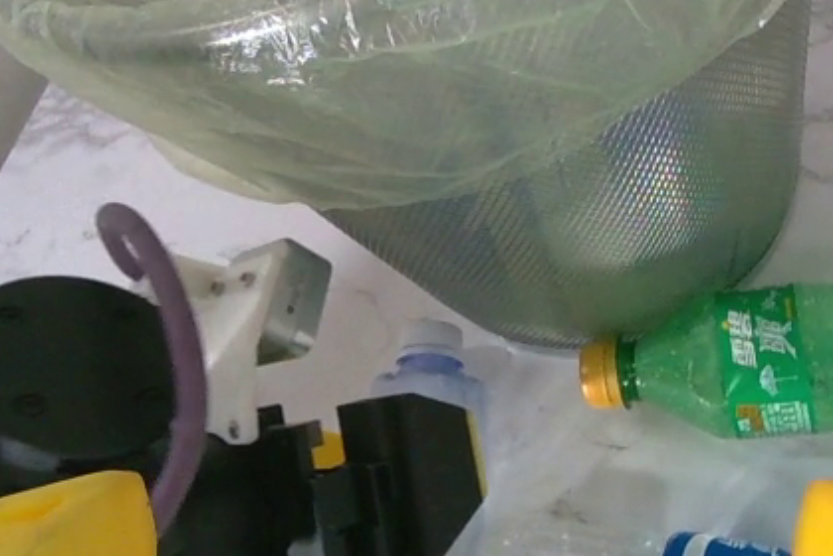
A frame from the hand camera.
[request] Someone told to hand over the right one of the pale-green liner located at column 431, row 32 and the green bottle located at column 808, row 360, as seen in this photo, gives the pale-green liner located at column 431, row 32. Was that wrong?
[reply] Yes.
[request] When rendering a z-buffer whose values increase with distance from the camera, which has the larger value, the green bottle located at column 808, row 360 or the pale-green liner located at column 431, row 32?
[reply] The green bottle.
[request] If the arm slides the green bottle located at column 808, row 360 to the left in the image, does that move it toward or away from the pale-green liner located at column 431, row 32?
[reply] Toward.
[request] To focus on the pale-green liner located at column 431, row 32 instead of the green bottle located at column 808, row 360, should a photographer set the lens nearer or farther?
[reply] Nearer.
